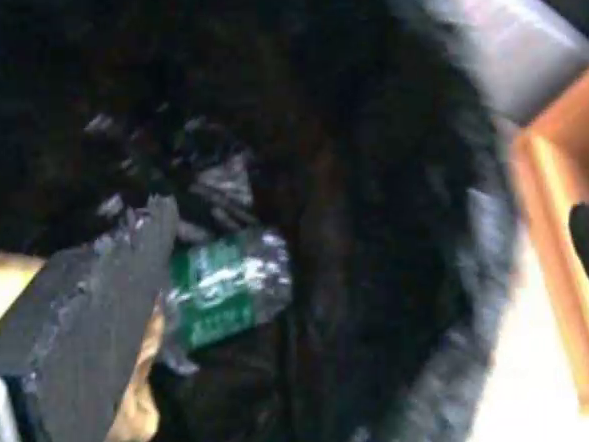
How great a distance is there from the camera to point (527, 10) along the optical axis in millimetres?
785

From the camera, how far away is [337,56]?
250mm

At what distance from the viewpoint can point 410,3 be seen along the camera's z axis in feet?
0.646

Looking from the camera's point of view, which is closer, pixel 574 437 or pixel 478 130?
pixel 478 130

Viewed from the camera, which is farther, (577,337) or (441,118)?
(577,337)

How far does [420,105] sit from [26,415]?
0.591 ft

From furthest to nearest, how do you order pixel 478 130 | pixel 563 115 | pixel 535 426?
pixel 563 115 → pixel 535 426 → pixel 478 130

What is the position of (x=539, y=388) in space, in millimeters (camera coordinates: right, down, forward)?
(374, 192, 709)

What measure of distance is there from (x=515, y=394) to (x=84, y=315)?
71.1cm

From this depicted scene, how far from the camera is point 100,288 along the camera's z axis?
8.8cm

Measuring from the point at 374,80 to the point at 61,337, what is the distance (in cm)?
19.0

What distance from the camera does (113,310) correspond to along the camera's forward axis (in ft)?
0.307

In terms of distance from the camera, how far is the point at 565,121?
863 millimetres

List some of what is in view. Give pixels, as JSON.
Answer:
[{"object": "green-labelled bottle", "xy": [226, 288]}]

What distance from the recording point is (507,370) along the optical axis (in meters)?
0.682

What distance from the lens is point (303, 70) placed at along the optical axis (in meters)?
0.271

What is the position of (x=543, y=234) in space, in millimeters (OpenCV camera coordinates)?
(453, 18, 845)

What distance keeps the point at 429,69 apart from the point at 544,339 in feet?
2.287
